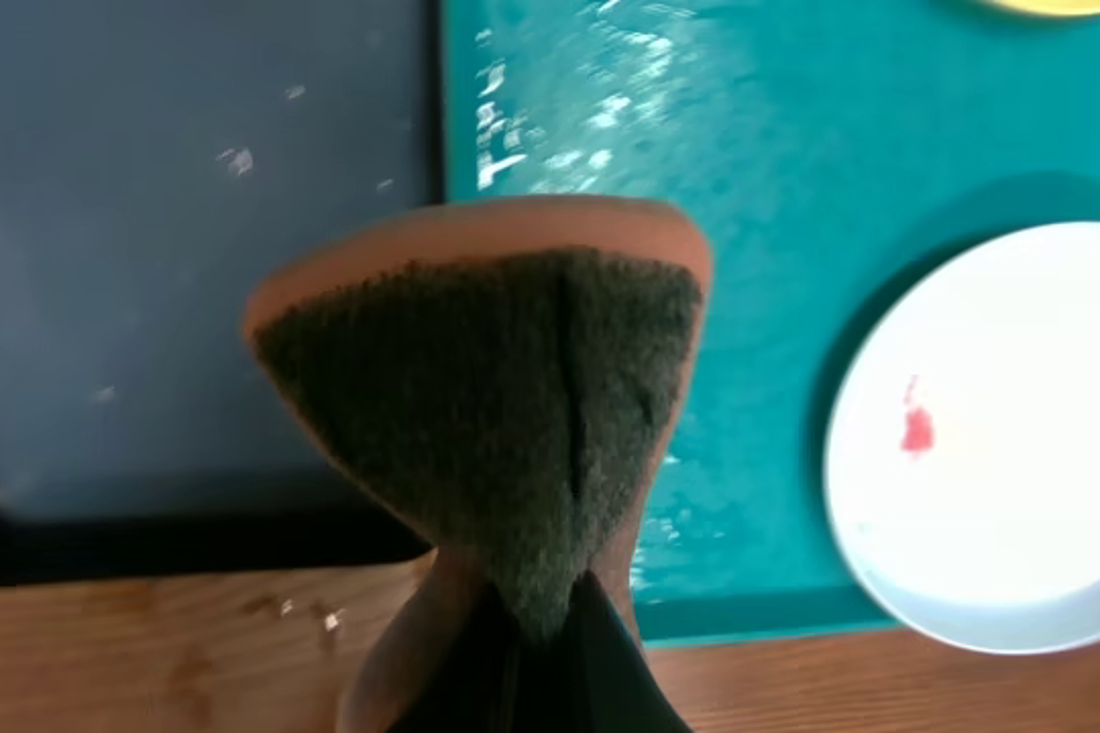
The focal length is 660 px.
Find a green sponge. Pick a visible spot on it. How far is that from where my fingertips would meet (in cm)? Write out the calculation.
Where the fingertips would meet: pixel (534, 602), depth ≈ 9.5 cm
Green sponge: pixel (477, 375), depth ≈ 7.7 cm
Ahead = object depth − fingertip depth = 7.7 − 9.5 = -1.8 cm
Right of the fingertips ≈ -0.6 cm
Down from the fingertips ≈ -3.3 cm
Distance = √(ahead² + right² + down²) = √((-1.8)² + (-0.6)² + (-3.3)²) = 3.8 cm
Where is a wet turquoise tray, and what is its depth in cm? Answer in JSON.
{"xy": [866, 133], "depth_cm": 26.0}
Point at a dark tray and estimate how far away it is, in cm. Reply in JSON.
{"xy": [141, 143], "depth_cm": 22.8}
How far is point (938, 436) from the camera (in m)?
0.290
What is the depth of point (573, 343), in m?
0.077
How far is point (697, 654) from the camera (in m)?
0.311
